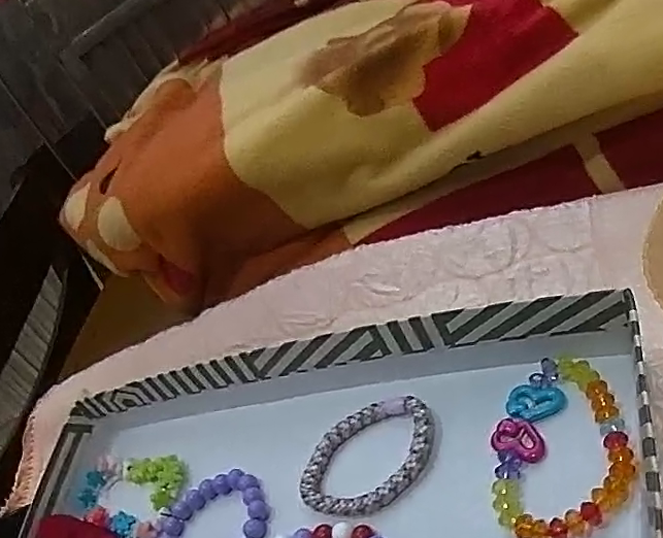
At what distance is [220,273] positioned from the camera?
39.0 cm

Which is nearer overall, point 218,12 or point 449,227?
point 449,227

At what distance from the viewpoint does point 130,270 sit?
0.392m

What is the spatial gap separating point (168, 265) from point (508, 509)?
0.843 feet

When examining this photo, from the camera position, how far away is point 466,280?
29.5 cm

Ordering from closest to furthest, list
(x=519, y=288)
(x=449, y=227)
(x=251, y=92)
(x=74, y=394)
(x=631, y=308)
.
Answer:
(x=631, y=308) → (x=519, y=288) → (x=449, y=227) → (x=251, y=92) → (x=74, y=394)

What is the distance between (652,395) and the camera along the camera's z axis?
221mm

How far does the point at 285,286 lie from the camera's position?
34.4 centimetres

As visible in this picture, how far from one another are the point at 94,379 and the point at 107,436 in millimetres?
51

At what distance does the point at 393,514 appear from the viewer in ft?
0.772

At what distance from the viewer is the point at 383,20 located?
0.397 metres

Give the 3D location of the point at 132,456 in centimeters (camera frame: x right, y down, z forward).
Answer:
(-12.2, 10.1, 35.7)

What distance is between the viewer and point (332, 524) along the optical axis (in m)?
0.248

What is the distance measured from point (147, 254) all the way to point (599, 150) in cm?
25.8

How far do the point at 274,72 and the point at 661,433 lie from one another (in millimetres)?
303

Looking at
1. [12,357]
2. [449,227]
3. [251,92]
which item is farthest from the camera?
[12,357]

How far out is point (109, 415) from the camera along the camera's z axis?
375 millimetres

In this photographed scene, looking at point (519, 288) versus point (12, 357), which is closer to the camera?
point (519, 288)

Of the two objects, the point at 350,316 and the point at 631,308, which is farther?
the point at 350,316

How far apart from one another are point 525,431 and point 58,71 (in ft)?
2.078

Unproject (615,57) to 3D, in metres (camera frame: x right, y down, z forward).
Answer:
(0.118, -0.105, 0.262)

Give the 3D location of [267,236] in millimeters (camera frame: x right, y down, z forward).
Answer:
(-37, -20, 369)

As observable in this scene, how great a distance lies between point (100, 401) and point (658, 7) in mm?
362
